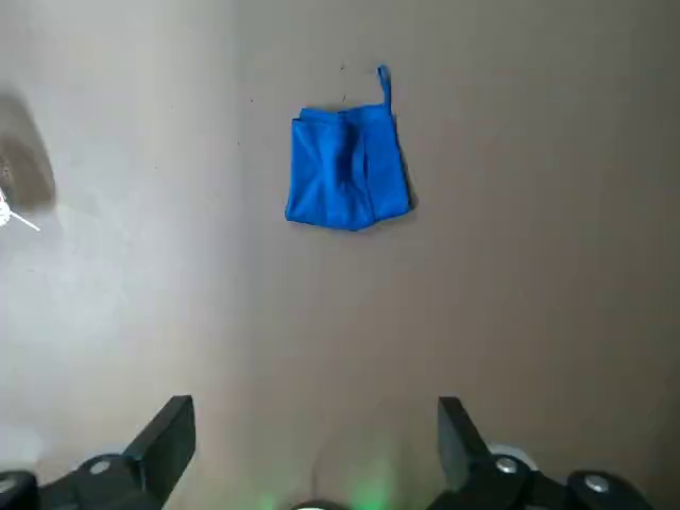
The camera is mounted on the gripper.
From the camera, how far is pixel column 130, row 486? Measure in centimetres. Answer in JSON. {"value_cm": 8.6}
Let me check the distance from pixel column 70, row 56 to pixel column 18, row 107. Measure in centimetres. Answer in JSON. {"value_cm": 9.7}
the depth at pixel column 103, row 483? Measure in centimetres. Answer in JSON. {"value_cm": 8.9}
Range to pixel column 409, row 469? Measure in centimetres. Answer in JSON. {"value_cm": 66.1}
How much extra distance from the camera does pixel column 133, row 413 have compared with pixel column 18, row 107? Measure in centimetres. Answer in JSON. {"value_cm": 11.3}
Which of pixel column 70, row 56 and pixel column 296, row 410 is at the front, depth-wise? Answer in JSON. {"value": "pixel column 70, row 56"}
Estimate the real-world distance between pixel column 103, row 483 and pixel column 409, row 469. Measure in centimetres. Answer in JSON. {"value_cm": 66.2}
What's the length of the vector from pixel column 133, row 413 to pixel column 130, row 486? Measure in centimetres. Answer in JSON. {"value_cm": 64.6}
